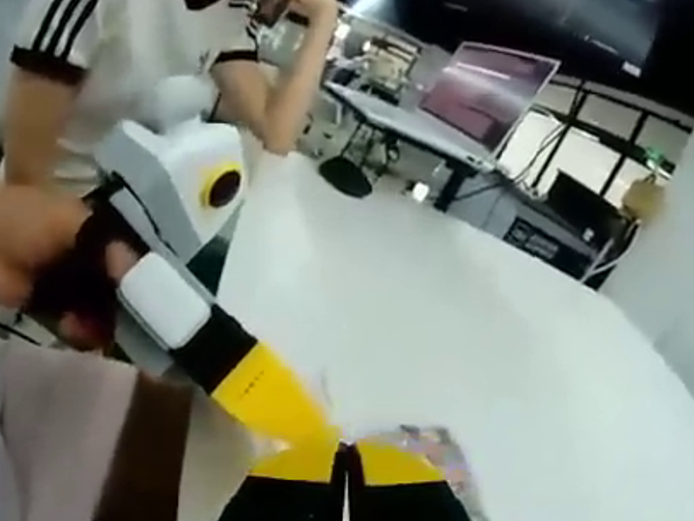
The distance from the camera to pixel (x=593, y=69) is 311.6 centimetres.
The distance from the camera to pixel (x=568, y=362) is 39.6 centimetres.
The distance from the camera to pixel (x=405, y=379) is 24.4 centimetres.
The distance from the camera to pixel (x=206, y=71) is 48.4 centimetres.
The distance from the camera to pixel (x=504, y=245) is 73.0 centimetres.
The distance from the camera to pixel (x=614, y=242) is 214.8 centimetres.
By my estimate, pixel (x=269, y=227) is 34.4 centimetres from the camera.
Pixel (x=614, y=242) lies at a distance from pixel (x=568, y=362) of about 244.7 centimetres.
